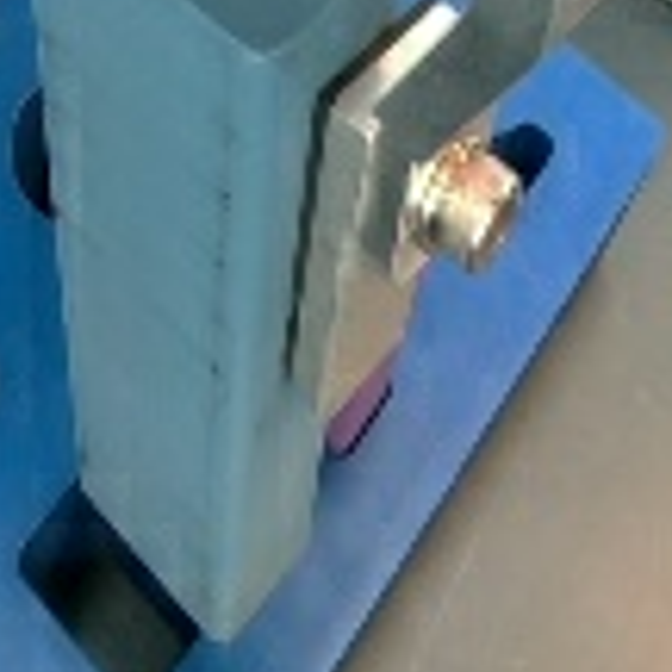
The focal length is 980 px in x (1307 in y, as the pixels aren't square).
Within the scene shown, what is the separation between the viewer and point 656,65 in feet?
1.27

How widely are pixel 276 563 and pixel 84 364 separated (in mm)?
47

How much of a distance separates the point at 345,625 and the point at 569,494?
106 millimetres

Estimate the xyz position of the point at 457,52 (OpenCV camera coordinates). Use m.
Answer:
(0.013, -0.024, 0.118)

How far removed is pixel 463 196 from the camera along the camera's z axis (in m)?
0.12

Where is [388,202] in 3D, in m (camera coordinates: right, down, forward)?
(0.006, -0.012, 0.120)

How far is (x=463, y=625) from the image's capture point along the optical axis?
29.1cm

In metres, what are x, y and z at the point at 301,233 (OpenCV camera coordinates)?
(-0.005, -0.010, 0.131)

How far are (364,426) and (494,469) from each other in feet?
0.25

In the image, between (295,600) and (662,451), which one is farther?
(662,451)

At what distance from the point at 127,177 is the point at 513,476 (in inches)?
7.97

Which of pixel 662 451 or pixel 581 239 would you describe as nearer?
pixel 581 239

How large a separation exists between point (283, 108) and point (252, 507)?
0.215 ft

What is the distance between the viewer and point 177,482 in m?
0.17

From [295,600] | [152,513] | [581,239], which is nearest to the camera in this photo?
[152,513]

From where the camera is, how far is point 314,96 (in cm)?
11.8

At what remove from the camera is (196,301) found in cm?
13.8

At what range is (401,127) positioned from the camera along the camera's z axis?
0.12 m

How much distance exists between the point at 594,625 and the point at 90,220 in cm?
20.3

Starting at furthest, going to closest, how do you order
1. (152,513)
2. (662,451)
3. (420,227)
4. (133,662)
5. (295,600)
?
(662,451), (133,662), (295,600), (152,513), (420,227)

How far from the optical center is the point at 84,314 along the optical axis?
16.2cm

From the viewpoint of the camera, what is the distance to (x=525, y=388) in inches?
12.79

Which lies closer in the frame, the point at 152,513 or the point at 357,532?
the point at 152,513
